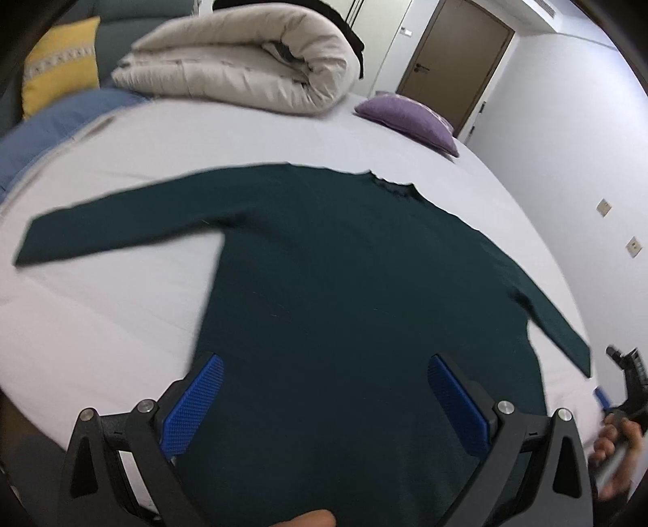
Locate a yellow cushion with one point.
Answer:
(60, 65)

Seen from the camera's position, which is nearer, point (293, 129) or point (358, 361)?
point (358, 361)

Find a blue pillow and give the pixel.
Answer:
[53,121]

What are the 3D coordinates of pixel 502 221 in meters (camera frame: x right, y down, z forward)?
(0.529, -0.178, 0.586)

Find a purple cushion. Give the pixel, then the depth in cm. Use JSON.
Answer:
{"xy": [409, 121], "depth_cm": 73.8}

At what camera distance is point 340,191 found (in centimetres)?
35.6

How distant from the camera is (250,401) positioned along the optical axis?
0.161 m

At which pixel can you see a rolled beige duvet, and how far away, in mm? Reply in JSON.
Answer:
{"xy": [251, 73], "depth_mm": 511}

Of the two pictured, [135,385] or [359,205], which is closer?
[135,385]

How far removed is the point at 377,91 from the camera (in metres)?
0.913

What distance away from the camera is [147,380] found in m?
0.157

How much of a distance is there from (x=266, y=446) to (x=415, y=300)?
201mm

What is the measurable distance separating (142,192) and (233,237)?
0.539ft

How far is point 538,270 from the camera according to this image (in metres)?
0.489

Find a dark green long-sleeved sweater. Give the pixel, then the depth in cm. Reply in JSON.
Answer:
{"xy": [344, 283], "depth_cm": 24.3}

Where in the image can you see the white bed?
(101, 324)

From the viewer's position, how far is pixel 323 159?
457mm

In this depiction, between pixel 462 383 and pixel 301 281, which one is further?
pixel 301 281

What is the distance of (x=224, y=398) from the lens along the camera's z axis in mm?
157

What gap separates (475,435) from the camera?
6.0 centimetres

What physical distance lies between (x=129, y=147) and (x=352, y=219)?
18.97 inches

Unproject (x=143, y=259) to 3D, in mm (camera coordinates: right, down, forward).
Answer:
(-199, -24, 220)

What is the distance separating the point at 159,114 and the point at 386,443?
818mm
